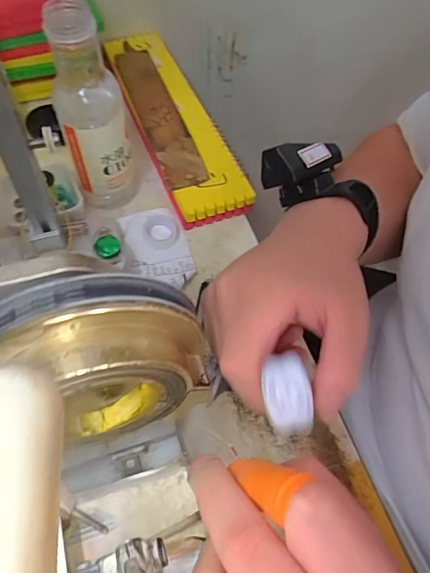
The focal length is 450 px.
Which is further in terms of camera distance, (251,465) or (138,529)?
(138,529)

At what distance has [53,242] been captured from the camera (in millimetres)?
398

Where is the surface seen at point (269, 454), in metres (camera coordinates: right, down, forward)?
(0.043, 0.130, 0.350)

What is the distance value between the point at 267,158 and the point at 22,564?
0.981 feet

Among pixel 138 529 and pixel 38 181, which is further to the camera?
pixel 38 181

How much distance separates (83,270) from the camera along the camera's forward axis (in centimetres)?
20.0

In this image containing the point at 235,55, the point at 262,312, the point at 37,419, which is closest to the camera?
the point at 37,419

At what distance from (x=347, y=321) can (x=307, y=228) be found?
3.10 inches

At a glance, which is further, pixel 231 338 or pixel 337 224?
pixel 337 224

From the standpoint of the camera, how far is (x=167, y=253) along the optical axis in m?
0.453

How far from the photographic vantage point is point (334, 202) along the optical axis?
32.4 cm

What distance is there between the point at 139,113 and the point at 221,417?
1.127 feet

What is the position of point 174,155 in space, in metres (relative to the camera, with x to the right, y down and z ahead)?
(-0.043, -0.140, 0.484)

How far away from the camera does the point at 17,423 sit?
0.348 feet

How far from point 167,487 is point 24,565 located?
243 millimetres

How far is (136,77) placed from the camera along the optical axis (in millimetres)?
533

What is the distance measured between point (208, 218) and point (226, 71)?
347mm

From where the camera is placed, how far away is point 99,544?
29.1 centimetres

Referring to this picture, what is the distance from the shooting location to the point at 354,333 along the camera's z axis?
0.841 feet

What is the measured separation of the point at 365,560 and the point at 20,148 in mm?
325

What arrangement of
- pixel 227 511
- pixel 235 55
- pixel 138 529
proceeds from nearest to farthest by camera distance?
pixel 227 511 → pixel 138 529 → pixel 235 55

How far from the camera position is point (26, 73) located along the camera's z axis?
1.719ft

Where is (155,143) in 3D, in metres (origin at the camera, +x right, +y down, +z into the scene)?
(-0.064, -0.155, 0.492)
